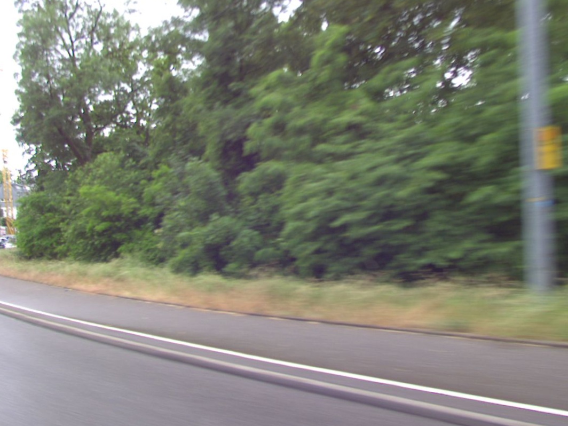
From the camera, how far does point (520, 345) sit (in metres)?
7.13

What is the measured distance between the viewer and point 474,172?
423 inches

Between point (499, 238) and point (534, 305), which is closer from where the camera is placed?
point (534, 305)

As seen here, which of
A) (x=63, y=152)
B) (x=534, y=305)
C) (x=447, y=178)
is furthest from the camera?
(x=63, y=152)

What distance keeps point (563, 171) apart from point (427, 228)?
2.97 meters

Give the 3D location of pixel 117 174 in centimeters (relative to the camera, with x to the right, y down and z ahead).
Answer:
(-845, -189, 2661)

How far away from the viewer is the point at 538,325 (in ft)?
24.0

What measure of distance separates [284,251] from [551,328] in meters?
9.38

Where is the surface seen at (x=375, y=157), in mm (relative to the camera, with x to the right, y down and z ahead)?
(1926, -1125, 11611)

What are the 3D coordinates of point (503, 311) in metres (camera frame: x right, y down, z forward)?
(3.28, 1.45, 8.21)

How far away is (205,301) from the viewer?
12.0 m

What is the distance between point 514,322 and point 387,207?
4.07 m

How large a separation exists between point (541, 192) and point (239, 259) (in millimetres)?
8374

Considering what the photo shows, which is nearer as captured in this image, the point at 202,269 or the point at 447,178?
the point at 447,178

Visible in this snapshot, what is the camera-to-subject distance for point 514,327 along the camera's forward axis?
295 inches

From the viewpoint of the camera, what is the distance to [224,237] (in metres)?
15.7

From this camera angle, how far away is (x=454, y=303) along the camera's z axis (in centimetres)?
838

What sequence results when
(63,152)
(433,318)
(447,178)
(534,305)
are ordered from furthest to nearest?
(63,152) → (447,178) → (433,318) → (534,305)

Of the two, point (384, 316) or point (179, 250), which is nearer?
point (384, 316)

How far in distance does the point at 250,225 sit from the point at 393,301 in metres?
8.63

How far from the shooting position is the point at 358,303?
30.6 feet

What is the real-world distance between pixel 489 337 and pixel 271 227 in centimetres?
1012

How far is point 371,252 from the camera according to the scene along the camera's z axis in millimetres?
11795
